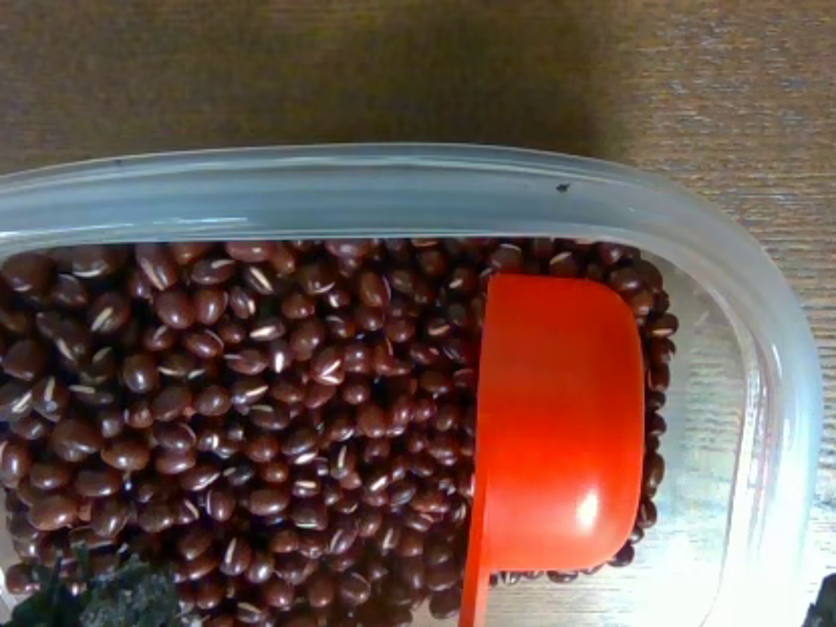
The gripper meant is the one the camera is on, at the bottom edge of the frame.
offset from gripper axis to the scoop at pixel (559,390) = 9 mm to the right, then 22 mm up
end effector to the scoop axial = 25 mm
